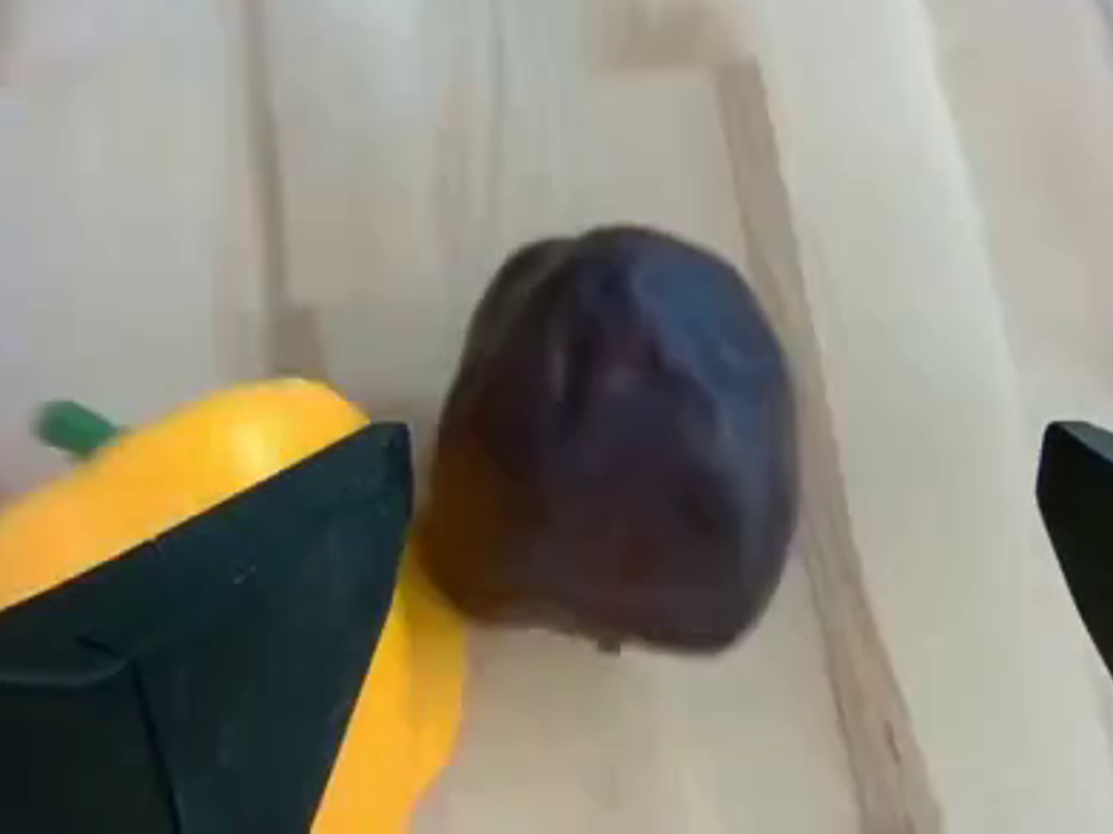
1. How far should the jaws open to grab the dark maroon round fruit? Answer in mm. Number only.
57
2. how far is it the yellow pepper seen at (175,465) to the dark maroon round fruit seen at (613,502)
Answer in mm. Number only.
63
